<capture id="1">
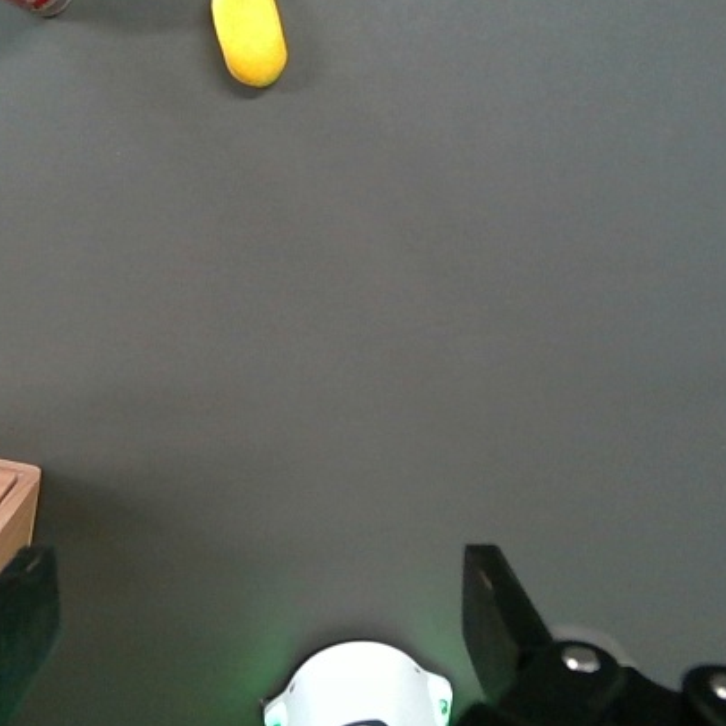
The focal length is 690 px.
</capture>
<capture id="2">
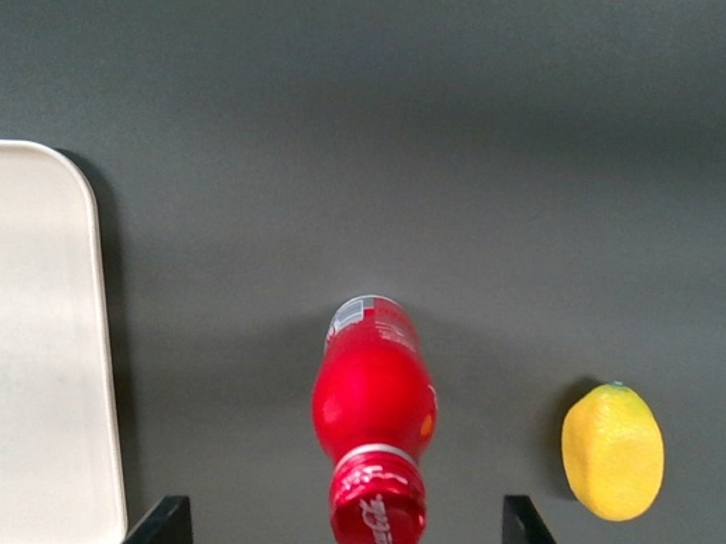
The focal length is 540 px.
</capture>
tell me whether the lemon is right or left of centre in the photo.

right

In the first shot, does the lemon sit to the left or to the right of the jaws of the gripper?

left

